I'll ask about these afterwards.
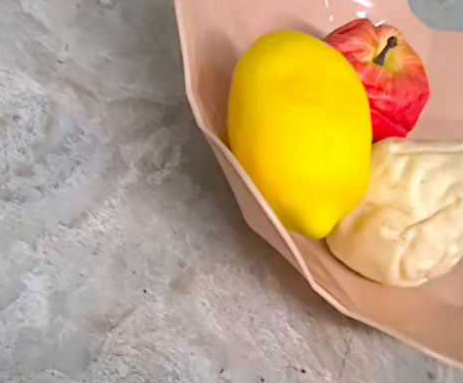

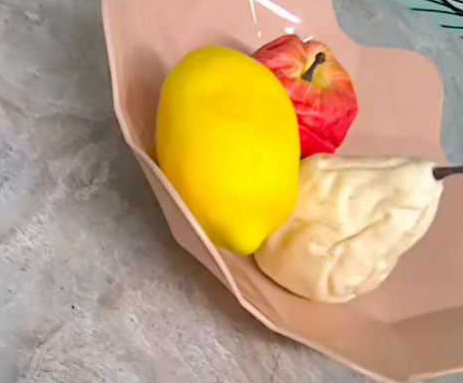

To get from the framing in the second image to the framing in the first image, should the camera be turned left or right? left
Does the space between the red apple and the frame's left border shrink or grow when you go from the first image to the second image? shrink
